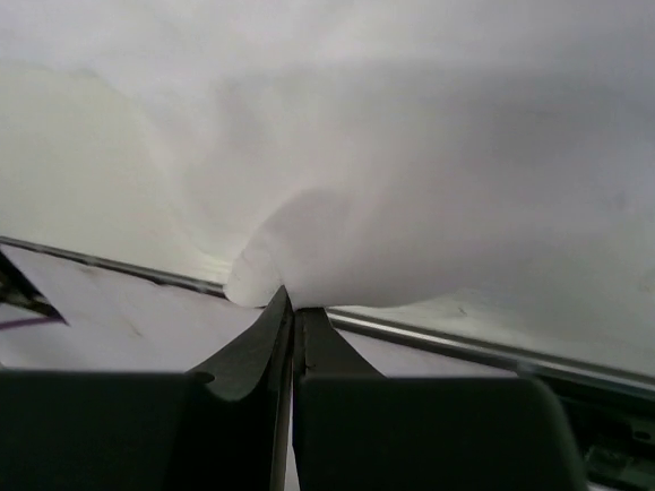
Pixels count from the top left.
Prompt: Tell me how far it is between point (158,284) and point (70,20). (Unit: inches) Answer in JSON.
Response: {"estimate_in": 6.6}

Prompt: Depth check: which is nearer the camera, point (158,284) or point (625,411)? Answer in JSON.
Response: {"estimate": "point (625,411)"}

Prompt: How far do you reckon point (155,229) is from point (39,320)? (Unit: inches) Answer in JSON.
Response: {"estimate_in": 11.9}

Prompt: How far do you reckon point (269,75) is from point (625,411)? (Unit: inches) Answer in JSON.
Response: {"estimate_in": 8.5}

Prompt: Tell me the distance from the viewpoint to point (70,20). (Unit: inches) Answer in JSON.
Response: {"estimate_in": 6.5}

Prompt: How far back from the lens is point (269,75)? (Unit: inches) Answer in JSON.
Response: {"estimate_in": 5.9}

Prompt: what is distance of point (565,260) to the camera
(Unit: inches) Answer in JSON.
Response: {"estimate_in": 6.4}

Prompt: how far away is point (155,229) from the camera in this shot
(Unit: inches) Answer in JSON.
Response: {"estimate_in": 9.7}

